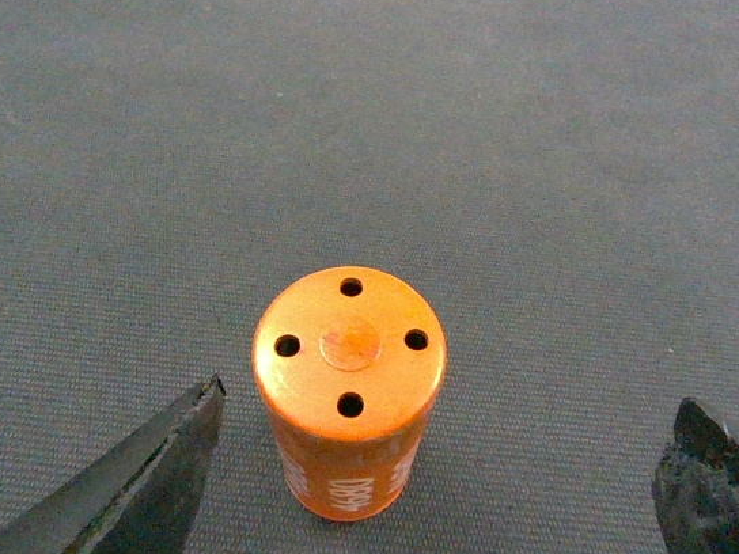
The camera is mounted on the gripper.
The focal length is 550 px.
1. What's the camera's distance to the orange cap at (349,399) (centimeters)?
11.6 cm.
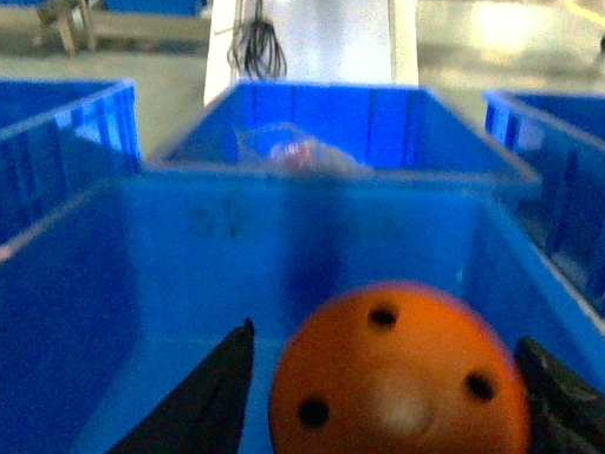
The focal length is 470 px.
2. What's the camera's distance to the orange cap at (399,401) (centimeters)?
7.1 cm.
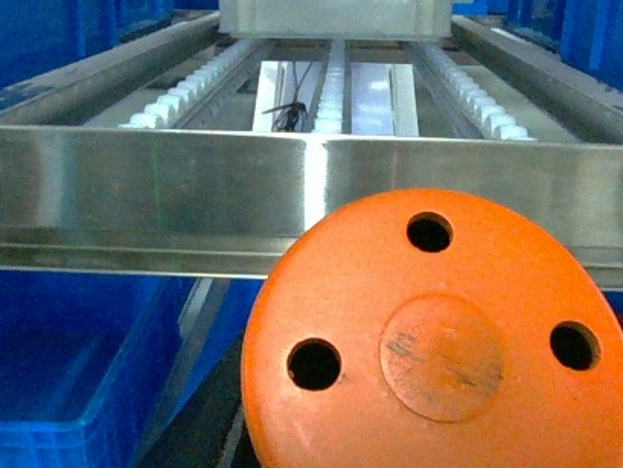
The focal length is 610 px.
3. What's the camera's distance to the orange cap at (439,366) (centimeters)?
6.6 cm.
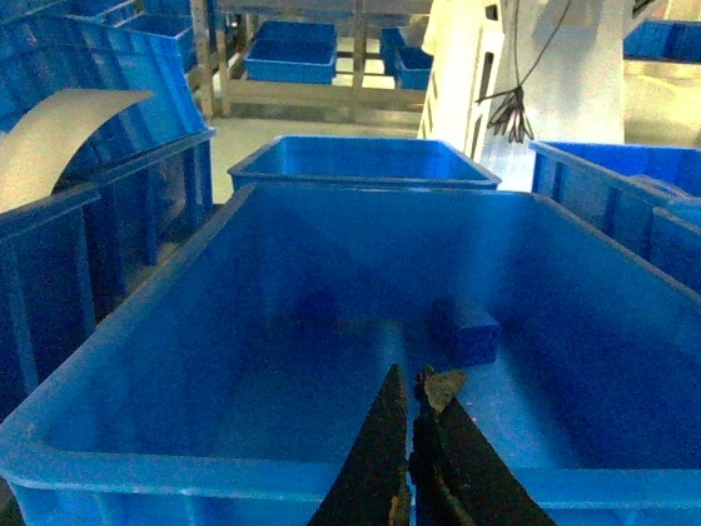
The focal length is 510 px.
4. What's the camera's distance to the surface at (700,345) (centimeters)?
27.3 cm.
